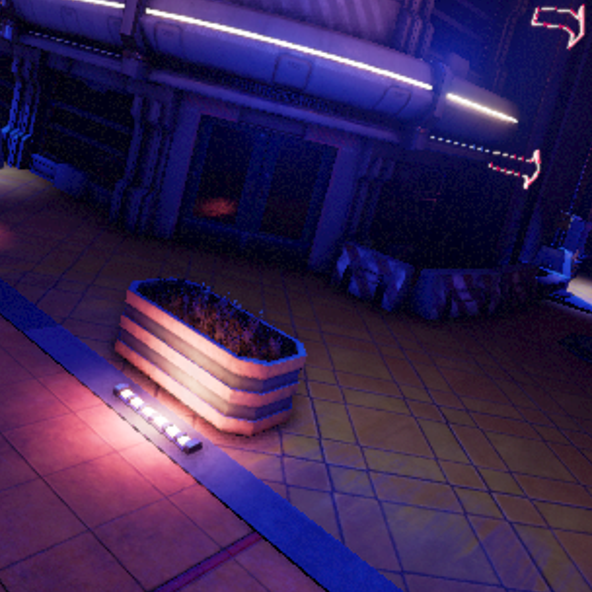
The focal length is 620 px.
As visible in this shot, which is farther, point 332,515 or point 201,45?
point 201,45

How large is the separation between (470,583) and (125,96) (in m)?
11.4

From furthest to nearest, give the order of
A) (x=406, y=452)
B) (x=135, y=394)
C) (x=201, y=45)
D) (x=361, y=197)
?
1. (x=361, y=197)
2. (x=201, y=45)
3. (x=406, y=452)
4. (x=135, y=394)

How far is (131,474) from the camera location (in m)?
5.62

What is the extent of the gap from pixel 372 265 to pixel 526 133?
263 inches

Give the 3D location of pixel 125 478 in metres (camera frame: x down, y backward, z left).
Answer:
(1.46, -5.55, 1.42)

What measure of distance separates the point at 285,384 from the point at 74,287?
403cm

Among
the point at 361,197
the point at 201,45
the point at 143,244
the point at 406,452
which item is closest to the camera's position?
the point at 406,452

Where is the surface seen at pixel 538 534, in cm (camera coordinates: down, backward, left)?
(219, -633, -231)

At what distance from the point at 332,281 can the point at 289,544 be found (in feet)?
25.0

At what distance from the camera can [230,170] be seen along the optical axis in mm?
12364

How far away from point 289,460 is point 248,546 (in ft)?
4.25

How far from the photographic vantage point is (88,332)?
7872 mm

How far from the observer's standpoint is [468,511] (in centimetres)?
640

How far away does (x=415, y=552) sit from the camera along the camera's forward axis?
5.63m

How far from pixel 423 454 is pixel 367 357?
2408 millimetres

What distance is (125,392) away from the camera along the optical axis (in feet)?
21.8

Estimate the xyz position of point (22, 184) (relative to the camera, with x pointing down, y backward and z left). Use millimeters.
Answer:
(-2587, -13846, 6135)

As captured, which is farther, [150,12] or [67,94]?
[67,94]

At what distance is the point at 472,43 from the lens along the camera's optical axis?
14710mm

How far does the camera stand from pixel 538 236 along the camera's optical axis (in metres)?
20.4

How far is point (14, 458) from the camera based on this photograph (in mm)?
5420

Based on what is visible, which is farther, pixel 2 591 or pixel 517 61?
pixel 517 61
